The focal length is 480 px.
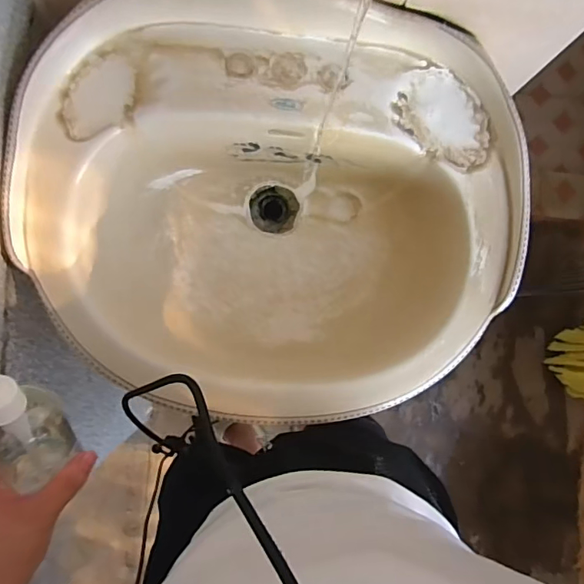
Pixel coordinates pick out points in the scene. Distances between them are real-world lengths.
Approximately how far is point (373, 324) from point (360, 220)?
0.146 metres

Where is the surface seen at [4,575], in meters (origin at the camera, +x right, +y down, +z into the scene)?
(-0.189, 0.187, 0.319)

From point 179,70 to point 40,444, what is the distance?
1.292 feet

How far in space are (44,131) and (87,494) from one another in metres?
0.985

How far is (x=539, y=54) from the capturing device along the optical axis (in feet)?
1.903

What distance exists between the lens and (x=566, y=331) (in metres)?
1.250

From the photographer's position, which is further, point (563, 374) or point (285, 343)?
point (563, 374)

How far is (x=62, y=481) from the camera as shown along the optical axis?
346 mm

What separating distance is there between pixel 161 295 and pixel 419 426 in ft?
3.321

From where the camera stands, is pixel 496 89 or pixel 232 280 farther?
pixel 232 280

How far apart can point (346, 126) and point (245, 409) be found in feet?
1.079

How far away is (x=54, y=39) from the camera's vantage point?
506 mm

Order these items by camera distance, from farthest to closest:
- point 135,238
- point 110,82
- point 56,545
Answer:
point 56,545
point 135,238
point 110,82

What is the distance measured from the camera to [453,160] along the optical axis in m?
0.545

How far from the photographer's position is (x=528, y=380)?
134.1 centimetres

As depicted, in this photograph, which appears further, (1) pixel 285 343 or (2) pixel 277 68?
(1) pixel 285 343

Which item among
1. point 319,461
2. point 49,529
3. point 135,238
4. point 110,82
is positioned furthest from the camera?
point 135,238

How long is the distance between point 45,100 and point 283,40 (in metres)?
0.257

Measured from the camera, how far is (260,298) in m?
0.648

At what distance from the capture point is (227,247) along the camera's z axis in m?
0.657

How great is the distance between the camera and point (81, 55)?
0.524 m

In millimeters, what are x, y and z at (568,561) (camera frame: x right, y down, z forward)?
(799, 778, 1332)

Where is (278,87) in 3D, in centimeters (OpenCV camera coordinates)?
(-1.3, -22.1, 53.6)
